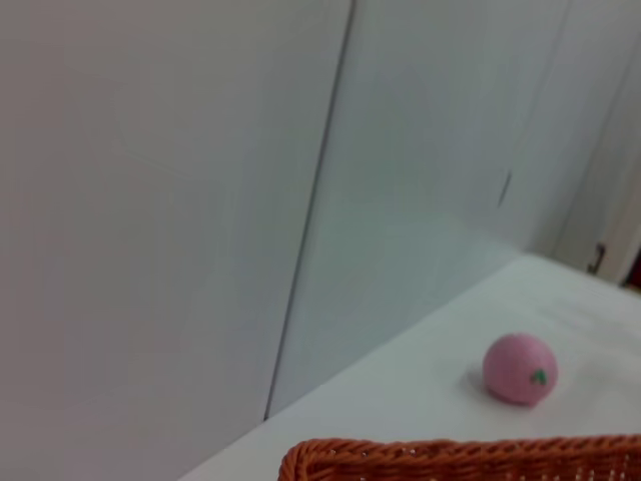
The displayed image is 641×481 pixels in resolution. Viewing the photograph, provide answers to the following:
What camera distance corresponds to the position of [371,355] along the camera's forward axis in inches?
24.21

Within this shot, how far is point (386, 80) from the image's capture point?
42.3 centimetres

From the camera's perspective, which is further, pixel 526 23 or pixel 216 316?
pixel 526 23

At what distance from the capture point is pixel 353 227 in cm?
47.5

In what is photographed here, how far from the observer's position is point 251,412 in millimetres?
466

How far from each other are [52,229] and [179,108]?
0.265 ft

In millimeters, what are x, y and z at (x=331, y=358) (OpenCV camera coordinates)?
(15, 102, 539)

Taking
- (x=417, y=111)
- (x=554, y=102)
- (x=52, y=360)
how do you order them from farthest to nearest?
1. (x=554, y=102)
2. (x=417, y=111)
3. (x=52, y=360)

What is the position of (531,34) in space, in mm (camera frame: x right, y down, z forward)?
(211, -202, 597)

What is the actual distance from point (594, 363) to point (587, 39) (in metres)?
0.386

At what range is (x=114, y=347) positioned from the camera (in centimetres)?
32.4

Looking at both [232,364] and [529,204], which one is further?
[529,204]

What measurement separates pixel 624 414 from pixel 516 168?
296 mm

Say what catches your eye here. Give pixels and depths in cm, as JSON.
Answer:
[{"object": "peach", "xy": [520, 370], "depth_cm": 56.9}]

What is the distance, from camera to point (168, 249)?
0.326 meters

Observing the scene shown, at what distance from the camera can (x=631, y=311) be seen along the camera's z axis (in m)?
0.861

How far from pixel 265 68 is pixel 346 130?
0.099m

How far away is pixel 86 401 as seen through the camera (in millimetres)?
324
